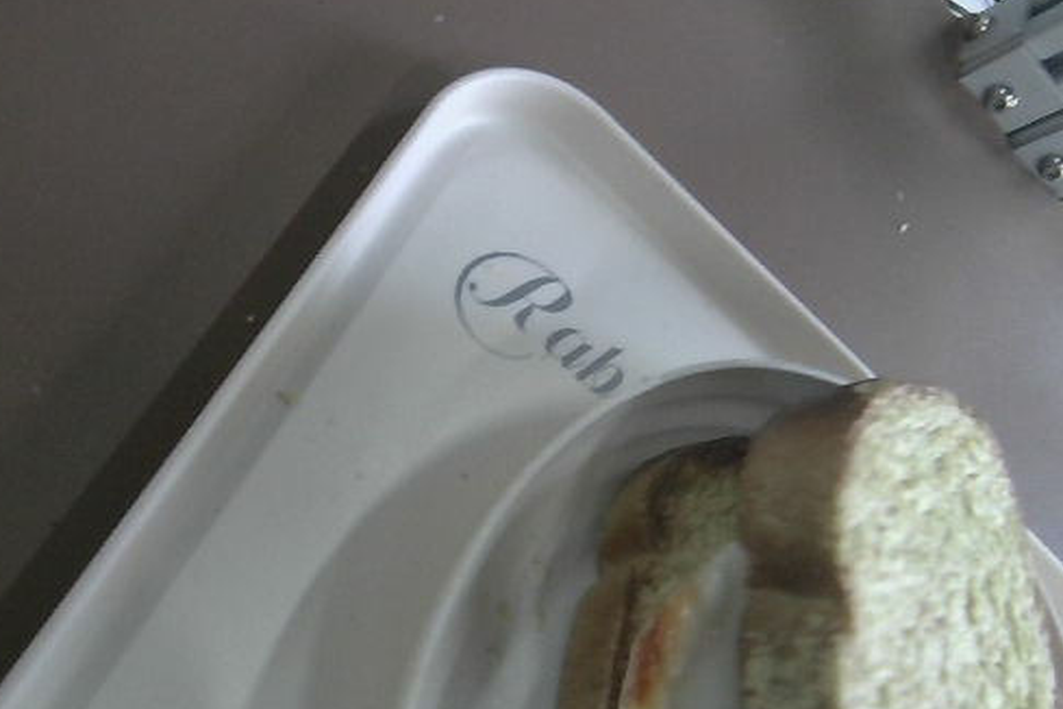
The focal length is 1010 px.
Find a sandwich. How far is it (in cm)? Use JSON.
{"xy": [807, 679], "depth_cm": 16.3}
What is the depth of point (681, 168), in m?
0.267
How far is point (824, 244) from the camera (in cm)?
28.8
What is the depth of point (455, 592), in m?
0.201
